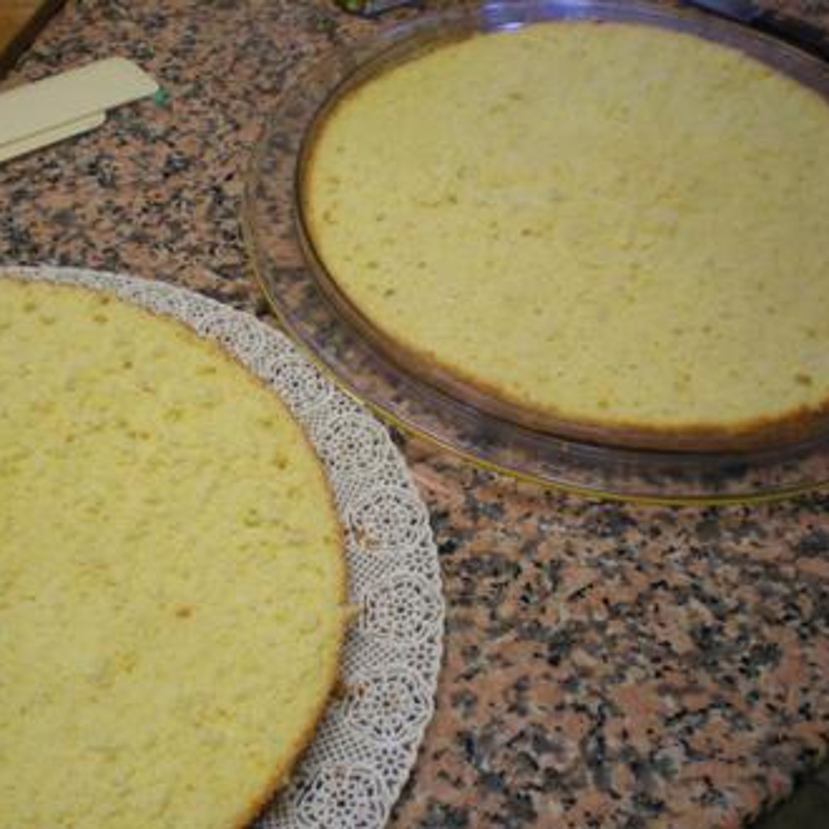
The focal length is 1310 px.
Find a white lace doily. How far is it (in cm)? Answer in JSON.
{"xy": [378, 589], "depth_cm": 47.5}
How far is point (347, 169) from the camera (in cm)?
62.0
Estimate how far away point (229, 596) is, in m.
0.460
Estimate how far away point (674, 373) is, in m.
0.532
